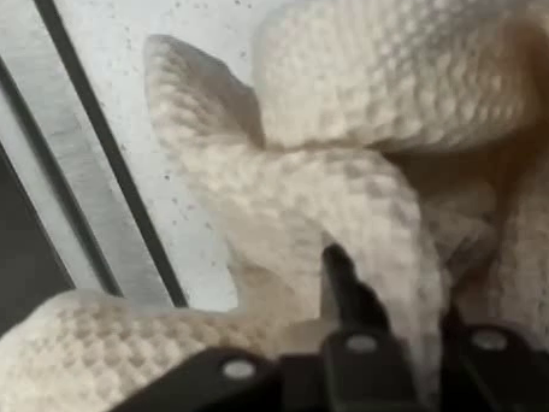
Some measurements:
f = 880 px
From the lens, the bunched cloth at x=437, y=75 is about 15.9cm away.
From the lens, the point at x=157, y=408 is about 11.1cm away.
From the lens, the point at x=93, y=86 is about 37.2cm away.
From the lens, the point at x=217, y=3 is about 35.4cm away.
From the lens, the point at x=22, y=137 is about 38.5cm away.
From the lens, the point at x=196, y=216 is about 41.2cm away.
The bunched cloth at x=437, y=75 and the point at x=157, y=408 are 8.2cm apart.
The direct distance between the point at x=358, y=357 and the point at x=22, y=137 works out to 29.5cm.
